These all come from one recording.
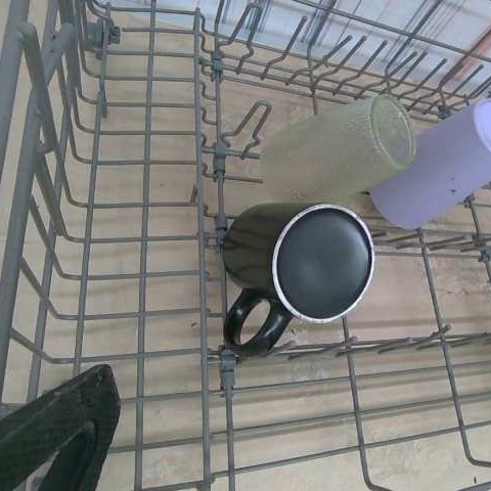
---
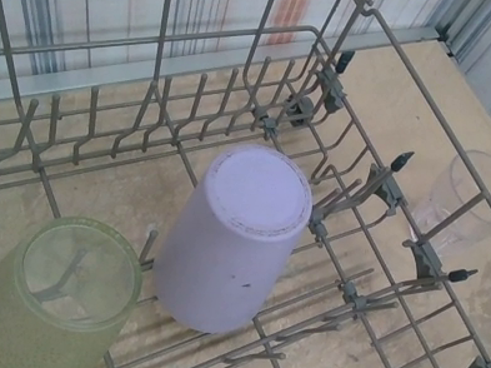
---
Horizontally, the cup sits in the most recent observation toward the left.
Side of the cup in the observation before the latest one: right.
